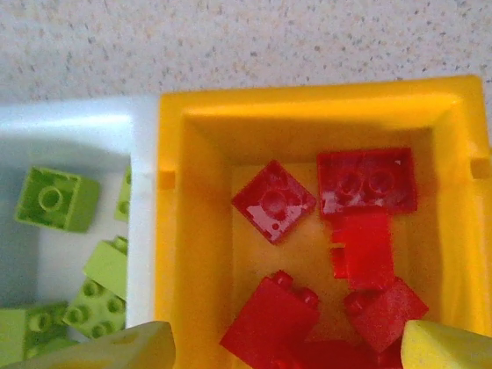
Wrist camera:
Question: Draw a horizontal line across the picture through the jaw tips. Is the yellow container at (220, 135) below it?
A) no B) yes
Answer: A

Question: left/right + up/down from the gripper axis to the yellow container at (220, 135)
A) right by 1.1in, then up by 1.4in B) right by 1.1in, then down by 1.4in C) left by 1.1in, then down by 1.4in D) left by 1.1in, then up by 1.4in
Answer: D

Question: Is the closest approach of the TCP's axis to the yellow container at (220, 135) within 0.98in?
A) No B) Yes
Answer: A

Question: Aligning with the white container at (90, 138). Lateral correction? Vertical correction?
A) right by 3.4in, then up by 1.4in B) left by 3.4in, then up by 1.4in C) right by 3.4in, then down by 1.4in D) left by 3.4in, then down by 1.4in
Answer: B

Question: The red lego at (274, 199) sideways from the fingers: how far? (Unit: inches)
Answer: Left by 0.2in

